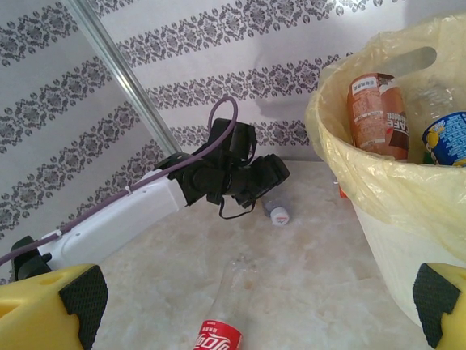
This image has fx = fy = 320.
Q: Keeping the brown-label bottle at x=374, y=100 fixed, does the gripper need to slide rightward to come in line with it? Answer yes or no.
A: Yes.
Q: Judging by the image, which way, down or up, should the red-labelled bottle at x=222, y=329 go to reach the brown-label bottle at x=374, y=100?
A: up
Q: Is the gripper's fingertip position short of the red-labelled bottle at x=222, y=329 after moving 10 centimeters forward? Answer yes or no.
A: Yes.
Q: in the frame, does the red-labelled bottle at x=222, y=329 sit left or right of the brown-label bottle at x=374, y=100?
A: left
